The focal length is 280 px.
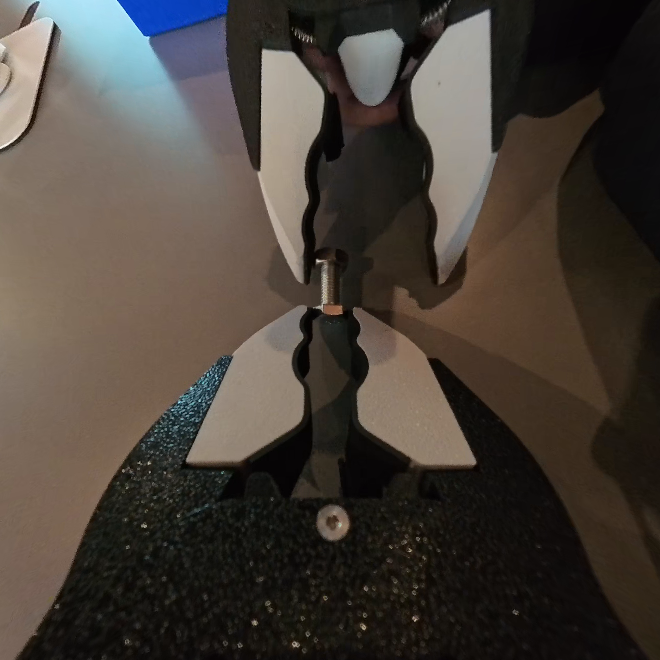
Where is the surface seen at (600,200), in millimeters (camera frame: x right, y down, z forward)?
(135, -65, 139)

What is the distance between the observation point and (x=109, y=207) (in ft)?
0.722

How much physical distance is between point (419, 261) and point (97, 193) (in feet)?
0.869

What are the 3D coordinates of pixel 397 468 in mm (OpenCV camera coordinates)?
(16, 33, 66)

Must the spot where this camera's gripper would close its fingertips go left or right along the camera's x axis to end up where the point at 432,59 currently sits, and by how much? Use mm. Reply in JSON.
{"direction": "right", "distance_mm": 36}

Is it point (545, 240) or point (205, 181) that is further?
point (205, 181)

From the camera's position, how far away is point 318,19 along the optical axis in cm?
9.8

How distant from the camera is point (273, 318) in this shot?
0.159 meters

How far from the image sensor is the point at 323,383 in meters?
0.142

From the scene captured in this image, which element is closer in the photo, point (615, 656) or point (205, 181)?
point (615, 656)

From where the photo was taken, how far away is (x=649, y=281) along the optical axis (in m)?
0.123

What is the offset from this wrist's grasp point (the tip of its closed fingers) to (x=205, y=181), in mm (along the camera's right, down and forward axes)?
(-93, -101, 61)

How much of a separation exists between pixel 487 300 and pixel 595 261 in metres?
0.051

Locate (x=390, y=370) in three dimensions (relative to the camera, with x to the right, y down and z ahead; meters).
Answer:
(0.020, 0.013, 0.090)

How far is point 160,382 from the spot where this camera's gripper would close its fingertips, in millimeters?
109

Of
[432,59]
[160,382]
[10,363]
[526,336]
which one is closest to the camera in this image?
[432,59]

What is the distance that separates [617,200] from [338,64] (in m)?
0.150

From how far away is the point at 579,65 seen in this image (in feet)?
0.539

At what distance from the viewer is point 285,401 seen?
0.078 meters

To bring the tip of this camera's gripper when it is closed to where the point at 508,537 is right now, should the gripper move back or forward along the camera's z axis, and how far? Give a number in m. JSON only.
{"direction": "back", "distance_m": 0.093}

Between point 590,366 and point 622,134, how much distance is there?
0.369 feet

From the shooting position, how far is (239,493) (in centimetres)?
6.4

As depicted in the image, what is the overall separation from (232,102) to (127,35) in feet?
0.673

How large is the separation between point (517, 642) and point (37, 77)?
545 mm

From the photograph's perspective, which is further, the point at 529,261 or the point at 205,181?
the point at 205,181

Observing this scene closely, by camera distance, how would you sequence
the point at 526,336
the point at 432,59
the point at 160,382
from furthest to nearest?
the point at 160,382 → the point at 526,336 → the point at 432,59

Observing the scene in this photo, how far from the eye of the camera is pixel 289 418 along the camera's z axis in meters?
0.073
